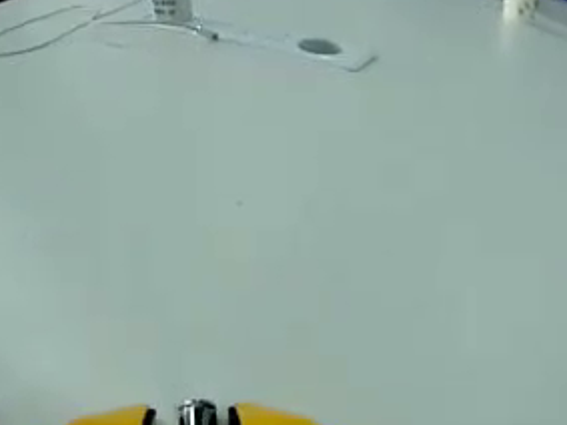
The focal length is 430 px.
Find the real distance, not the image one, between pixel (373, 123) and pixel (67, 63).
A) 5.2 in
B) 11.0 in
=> B
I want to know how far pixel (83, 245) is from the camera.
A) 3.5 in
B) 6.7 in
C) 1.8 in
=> B
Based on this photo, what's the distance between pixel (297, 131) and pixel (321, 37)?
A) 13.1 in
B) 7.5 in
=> B
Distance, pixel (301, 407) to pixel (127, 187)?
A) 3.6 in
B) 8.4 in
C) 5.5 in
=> C
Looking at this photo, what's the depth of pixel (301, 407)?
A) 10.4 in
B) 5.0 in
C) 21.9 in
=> B
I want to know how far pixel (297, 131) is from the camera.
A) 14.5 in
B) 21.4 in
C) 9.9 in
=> C
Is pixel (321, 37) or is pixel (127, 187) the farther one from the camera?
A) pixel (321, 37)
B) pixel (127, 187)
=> A
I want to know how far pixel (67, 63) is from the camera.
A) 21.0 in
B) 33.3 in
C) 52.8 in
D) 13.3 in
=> D
